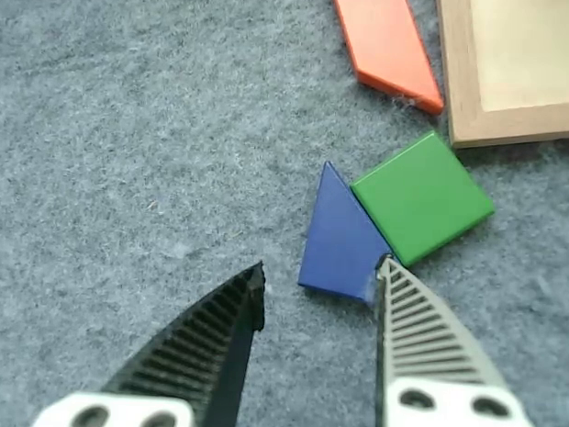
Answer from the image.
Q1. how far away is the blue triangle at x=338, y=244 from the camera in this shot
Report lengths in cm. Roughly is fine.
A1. 14

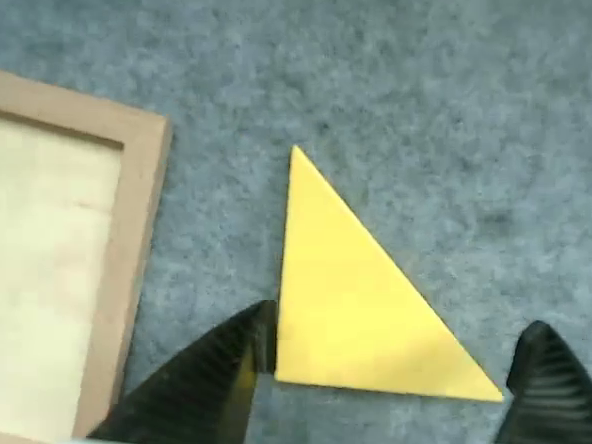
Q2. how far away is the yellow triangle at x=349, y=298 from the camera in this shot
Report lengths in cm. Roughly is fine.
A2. 12

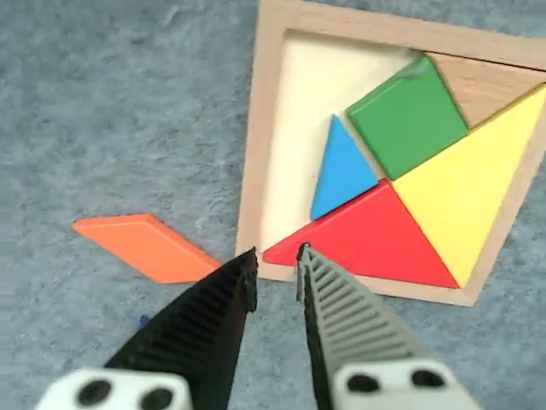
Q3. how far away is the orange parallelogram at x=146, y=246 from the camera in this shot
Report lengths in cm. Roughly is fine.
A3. 18

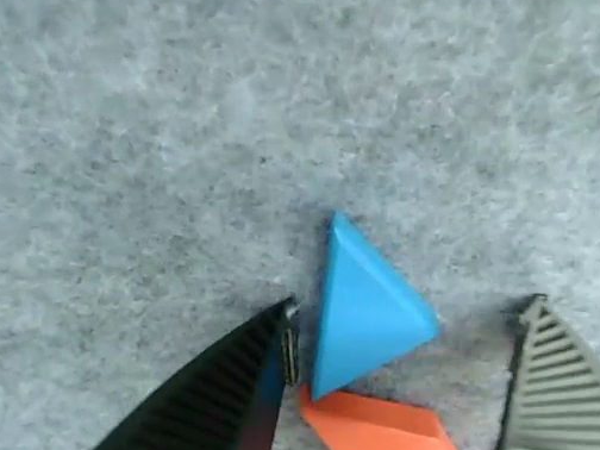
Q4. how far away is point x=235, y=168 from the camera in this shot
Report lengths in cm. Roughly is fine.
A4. 10

